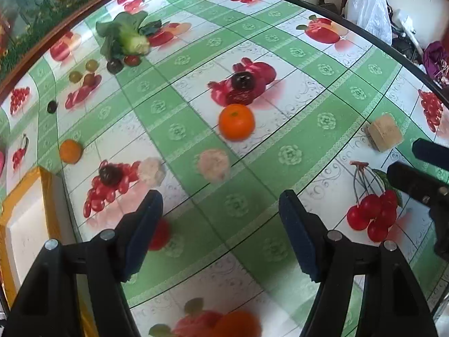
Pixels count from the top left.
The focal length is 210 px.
If a depth cutoff kept only the closer of the tan block @ <384, 131> and the bok choy, would the tan block @ <384, 131> be cut out?
Answer:
No.
Suppose the wrist-camera picture is spun 180 degrees. Of the bok choy or the large orange @ <236, 121>, which ends up closer to the image's bottom?
Answer:
The bok choy.
If the bok choy were pushed toward the right edge of the photo, would it get horizontally farther from the dark plum?
Answer:
No.
If a horizontal line swept down the image from its top edge, which would it touch first, the large orange @ <236, 121> or the bok choy?
Answer:
The bok choy.
The large orange @ <236, 121> is not as close as the bok choy to which side edge of the photo, right or left?
Answer:
Left.
If the arm must stay on the far side of the dark plum from the tan block @ <384, 131>, which side of the dark plum should it be on, right or left?
Answer:
Left.
